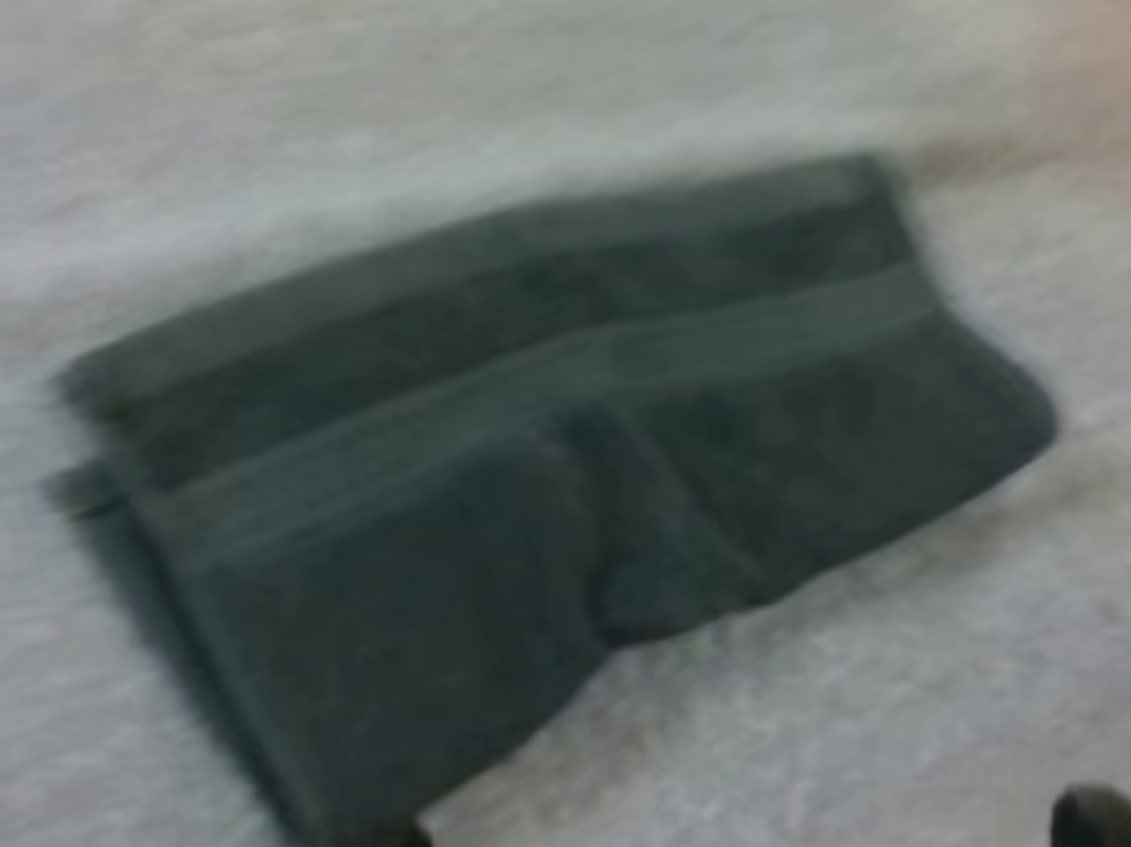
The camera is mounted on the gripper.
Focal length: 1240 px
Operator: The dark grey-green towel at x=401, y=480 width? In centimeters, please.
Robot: 14.3
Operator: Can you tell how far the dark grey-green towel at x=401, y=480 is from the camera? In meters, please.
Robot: 0.336
